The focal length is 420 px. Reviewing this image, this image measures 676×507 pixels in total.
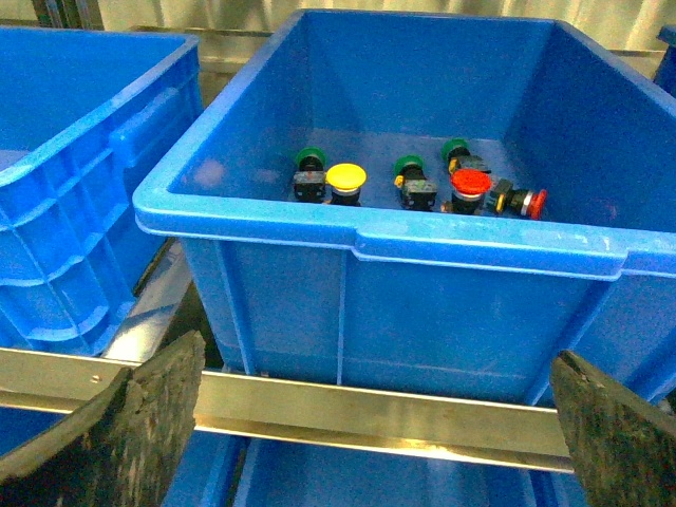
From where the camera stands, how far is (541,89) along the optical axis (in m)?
0.548

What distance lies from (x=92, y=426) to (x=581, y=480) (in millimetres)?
95

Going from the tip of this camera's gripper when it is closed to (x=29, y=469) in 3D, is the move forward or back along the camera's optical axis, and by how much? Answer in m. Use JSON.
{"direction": "back", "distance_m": 0.041}

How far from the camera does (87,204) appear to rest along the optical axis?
296 mm

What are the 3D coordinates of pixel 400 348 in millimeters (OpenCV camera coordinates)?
(40, 57, 268)

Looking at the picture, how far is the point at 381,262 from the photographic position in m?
0.211

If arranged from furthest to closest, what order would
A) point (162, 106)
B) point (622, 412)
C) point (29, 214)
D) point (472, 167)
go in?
point (472, 167)
point (162, 106)
point (29, 214)
point (622, 412)

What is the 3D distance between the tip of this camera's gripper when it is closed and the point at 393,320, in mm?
150

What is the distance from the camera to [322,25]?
569 mm

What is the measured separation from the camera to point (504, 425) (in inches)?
10.91

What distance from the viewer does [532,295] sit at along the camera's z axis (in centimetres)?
21.6

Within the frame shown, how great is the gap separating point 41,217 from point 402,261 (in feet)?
0.738

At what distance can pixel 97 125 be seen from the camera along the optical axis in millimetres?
298

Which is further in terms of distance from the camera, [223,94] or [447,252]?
[223,94]

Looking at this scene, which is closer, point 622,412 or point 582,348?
point 622,412

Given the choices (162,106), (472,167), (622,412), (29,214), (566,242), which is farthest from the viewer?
(472,167)

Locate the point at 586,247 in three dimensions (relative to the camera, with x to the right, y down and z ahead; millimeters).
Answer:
(109, -5, 183)

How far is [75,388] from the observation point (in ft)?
0.968

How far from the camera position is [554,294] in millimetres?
213

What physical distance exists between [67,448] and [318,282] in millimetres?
170

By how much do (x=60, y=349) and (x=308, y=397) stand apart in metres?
0.190

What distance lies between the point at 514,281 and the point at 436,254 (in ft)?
0.167

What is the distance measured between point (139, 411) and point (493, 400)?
27.3cm

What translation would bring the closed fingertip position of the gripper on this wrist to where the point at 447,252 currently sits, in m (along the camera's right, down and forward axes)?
(0.040, -0.024, 0.086)

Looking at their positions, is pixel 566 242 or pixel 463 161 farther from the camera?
pixel 463 161

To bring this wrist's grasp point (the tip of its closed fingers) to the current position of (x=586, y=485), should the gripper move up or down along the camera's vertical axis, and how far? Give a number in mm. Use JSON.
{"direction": "down", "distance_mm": 25}

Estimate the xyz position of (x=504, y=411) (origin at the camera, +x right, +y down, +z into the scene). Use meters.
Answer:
(0.107, 0.099, 0.270)
